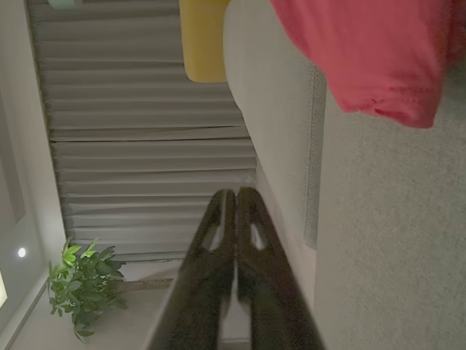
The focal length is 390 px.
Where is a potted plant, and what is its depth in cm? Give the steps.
Pixel: (85, 275)
Endpoints: (84, 251), (89, 335)
Size in pixels = √((89 - 84)² + (335 - 251)²) = 84 px
Physical size ≈ 70.7 cm
Distance = focal length · physical size / size in pixels = 390 · 70.7 / 84 = 328.2 cm
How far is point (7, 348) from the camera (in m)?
3.10
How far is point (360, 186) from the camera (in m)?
0.28
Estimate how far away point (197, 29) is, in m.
2.73
